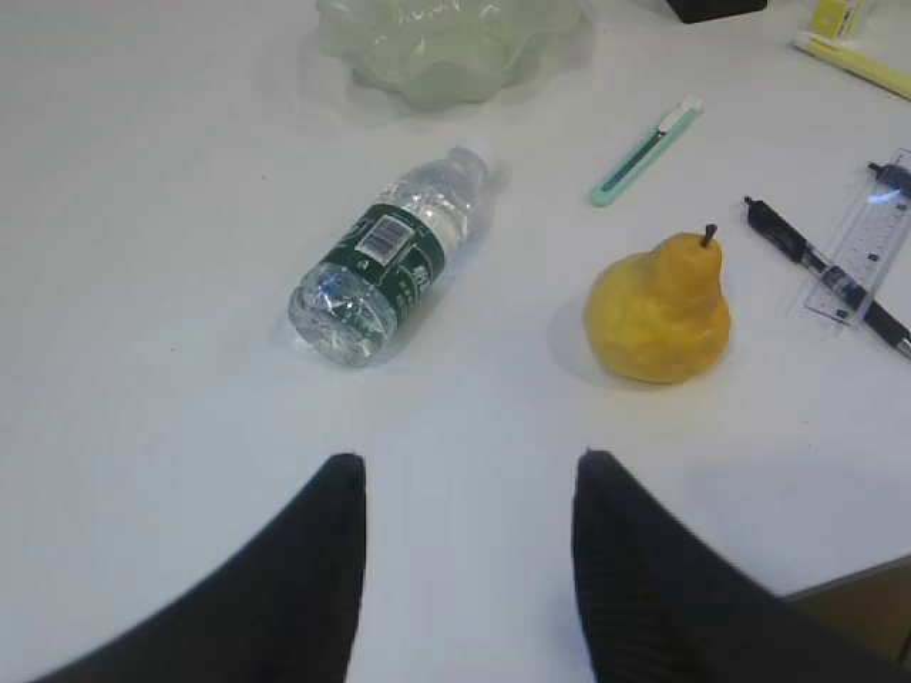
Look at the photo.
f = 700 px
How far do the fingertips need to slide left or right to match up with the white cap (centimeters)? Leave out the unit. Use signs: + is left. -> -0.8
Distance the end effector must still advance to draw level with the bottle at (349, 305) (centimeters)? Leave out the unit. -> 25.6
How far does the arm still need to advance before the fingertips are even with the white cap (centimeters)? Leave out the unit. -> 37.6
Would the yellow pear remain out ahead of the end effector after it moves 40 cm forward? -> No
sideways offset the yellow pear vs gripper
(in centimeters) Leave out the unit. Use signs: + is left. -> -9.5
